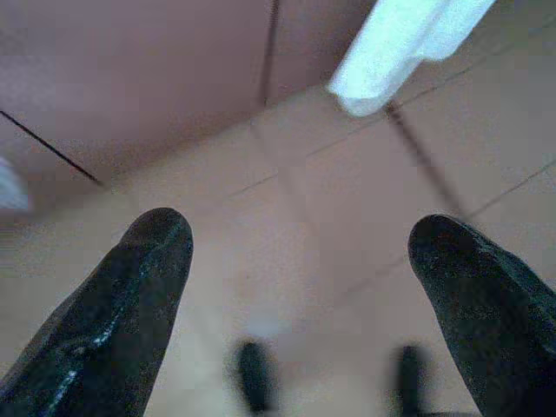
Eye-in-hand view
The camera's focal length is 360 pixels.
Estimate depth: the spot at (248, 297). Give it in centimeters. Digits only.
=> 69.6
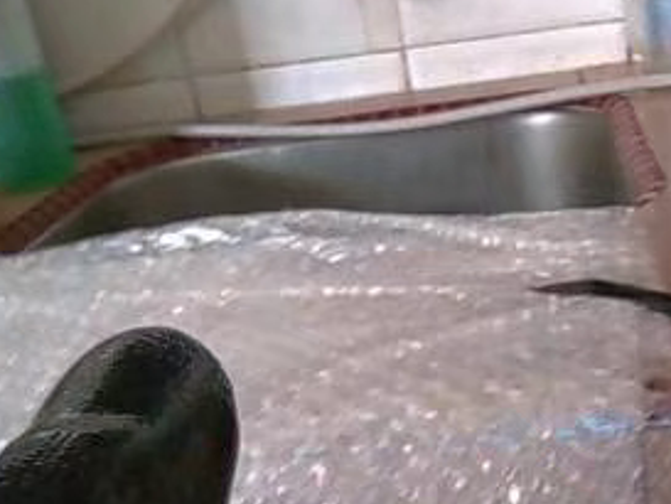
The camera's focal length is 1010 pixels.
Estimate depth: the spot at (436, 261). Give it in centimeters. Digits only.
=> 39.1
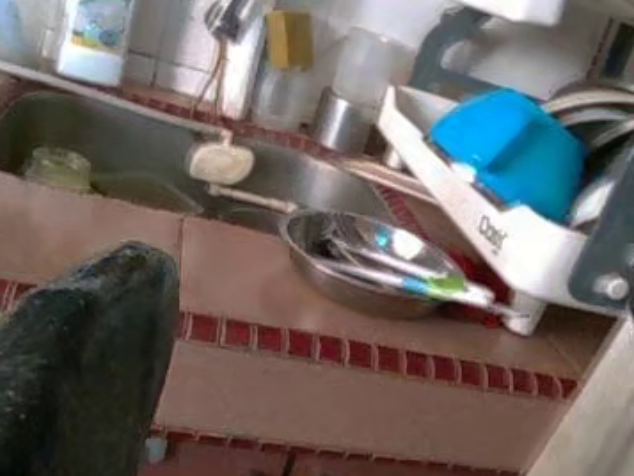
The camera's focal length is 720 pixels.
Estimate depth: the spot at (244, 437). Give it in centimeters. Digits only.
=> 42.8
